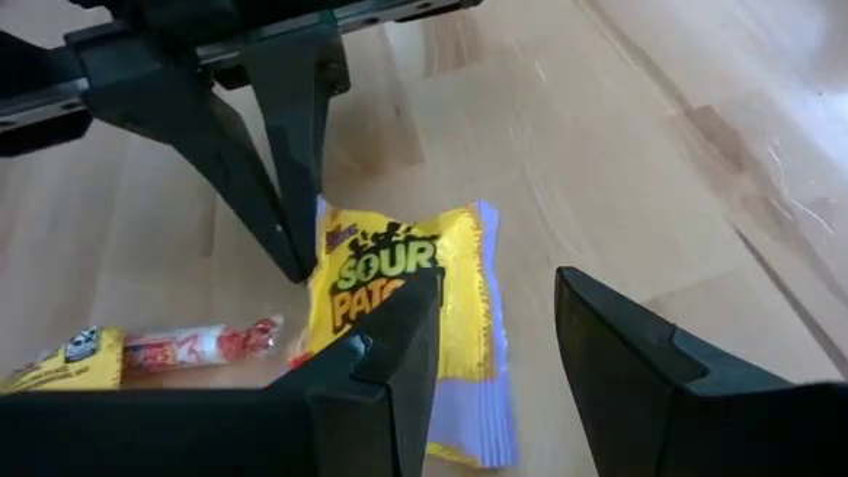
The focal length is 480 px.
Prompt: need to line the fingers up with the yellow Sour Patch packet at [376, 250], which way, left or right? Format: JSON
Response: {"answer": "left"}

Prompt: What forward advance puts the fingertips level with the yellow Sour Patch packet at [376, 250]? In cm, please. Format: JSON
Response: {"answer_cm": 3.6}

